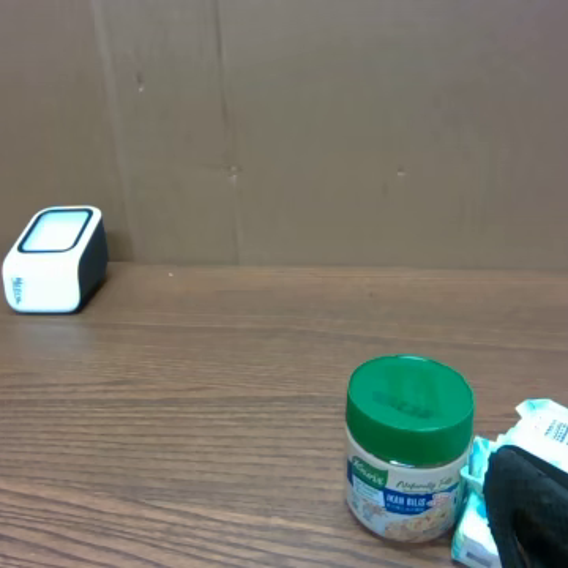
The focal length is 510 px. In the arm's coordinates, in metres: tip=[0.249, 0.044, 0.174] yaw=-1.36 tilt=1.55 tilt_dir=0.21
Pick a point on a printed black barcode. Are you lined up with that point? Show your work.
Printed black barcode: pixel (564, 433)
Going straight down, the gripper lands: below the image
Error right in the image ≈ 0.159 m
Error up in the image ≈ 0.134 m
Image right, in the arm's axes = (cos(yaw), sin(yaw)) = (cos(-1.36), sin(-1.36)) = (0.209, -0.978)
Image up, in the arm's axes = (-sin(yaw), cos(yaw)) = (0.978, 0.209)
Move = error right × image right + error up × image up = 0.159 × (0.209, -0.978) + 0.134 × (0.978, 0.209) = (0.164, -0.127) m
New position = tip + move = (0.249, 0.044) + (0.164, -0.127) = (0.413, -0.083) m
Distance to move = √(0.164² + (-0.127)²) = 0.207 m
Lined up (within 0.02 m)? 0.207 ≥ 0.02, so no
